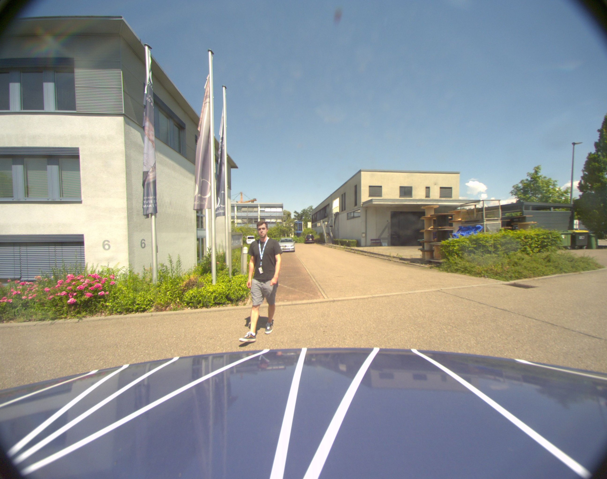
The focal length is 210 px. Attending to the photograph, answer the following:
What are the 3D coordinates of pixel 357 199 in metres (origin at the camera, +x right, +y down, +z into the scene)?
(6.54, -5.21, 26.38)

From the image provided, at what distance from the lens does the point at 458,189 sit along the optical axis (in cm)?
2610

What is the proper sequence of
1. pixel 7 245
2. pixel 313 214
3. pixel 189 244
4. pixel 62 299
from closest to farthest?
1. pixel 62 299
2. pixel 7 245
3. pixel 189 244
4. pixel 313 214

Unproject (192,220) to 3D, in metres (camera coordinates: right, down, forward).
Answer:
(-6.96, -1.34, 13.23)

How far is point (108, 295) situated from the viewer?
504cm

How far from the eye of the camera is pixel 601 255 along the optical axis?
11859mm

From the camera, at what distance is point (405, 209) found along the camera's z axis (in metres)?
25.6

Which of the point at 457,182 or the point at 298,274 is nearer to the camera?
the point at 298,274

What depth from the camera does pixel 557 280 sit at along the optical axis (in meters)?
6.77

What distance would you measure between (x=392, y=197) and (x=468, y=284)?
806 inches

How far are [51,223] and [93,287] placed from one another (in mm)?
5610

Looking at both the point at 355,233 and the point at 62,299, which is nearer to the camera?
the point at 62,299

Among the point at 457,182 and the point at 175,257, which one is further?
the point at 457,182

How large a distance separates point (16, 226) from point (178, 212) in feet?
17.7

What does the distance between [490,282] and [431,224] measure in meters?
4.54

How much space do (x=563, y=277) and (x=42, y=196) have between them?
18.7 metres

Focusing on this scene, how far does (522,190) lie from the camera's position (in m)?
22.9

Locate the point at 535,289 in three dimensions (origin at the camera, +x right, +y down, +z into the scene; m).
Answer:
(6.49, 1.34, 5.98)

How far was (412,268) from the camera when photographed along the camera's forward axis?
34.6ft

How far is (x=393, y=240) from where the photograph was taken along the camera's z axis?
26082mm

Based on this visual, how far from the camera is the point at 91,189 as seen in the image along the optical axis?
7.86 metres

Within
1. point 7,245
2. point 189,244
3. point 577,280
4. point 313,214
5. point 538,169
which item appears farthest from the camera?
point 313,214

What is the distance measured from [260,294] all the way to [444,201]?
25573 millimetres
